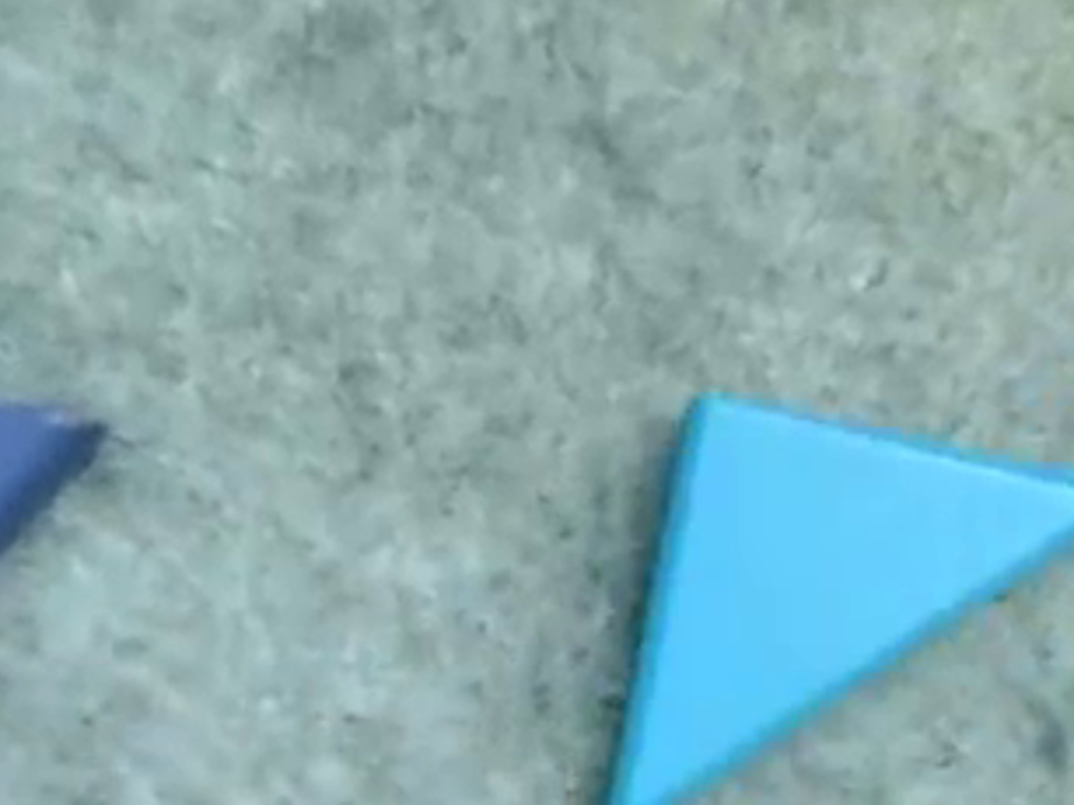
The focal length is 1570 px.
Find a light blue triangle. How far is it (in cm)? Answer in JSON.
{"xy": [830, 547], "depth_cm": 11.5}
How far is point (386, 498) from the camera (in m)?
0.123
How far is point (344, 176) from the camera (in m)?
0.123
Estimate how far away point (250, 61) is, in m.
0.123
